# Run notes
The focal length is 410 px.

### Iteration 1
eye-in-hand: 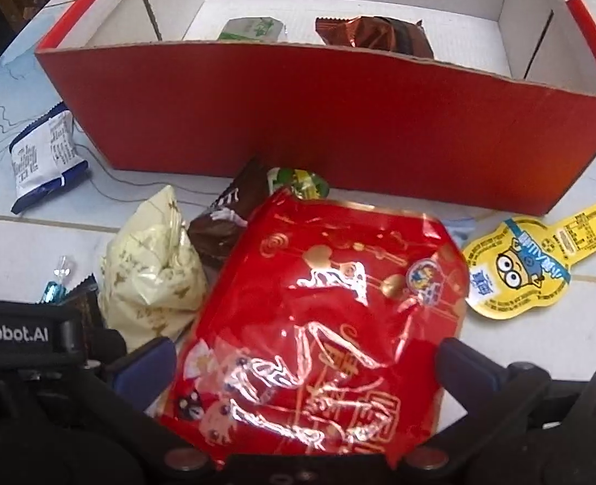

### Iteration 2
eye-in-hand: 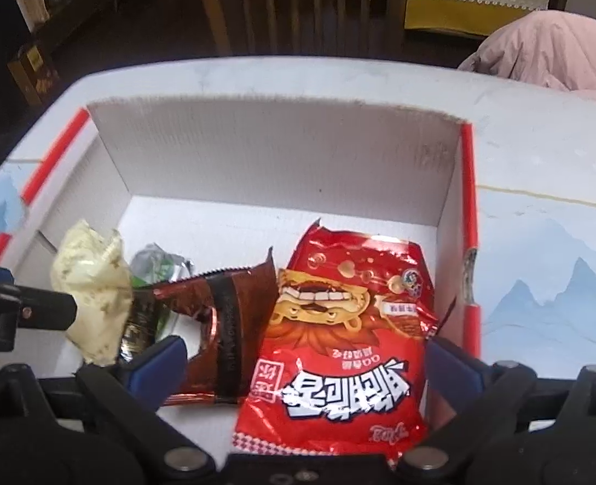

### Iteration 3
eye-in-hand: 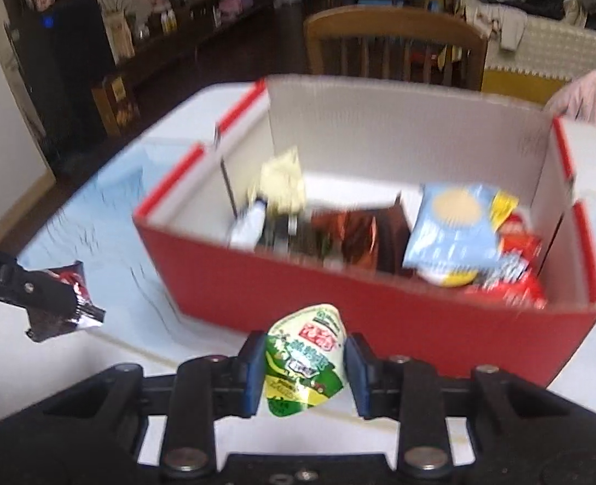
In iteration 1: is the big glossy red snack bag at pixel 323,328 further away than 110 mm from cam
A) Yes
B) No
A
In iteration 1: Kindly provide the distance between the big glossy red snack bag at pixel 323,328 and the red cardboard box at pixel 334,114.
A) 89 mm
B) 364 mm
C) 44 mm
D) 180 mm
A
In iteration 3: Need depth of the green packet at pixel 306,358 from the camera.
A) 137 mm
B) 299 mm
A
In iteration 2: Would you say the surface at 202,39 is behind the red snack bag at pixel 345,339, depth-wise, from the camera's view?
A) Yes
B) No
A
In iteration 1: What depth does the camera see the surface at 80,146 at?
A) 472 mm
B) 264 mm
B
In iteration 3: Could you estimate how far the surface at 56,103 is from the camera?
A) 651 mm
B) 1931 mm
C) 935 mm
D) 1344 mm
B
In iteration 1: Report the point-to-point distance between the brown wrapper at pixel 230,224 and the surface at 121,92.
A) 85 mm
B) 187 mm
A
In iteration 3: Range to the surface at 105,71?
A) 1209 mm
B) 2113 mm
B
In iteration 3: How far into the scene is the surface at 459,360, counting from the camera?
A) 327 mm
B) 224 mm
B
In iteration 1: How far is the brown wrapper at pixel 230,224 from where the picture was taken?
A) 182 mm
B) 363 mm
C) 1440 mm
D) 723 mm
A
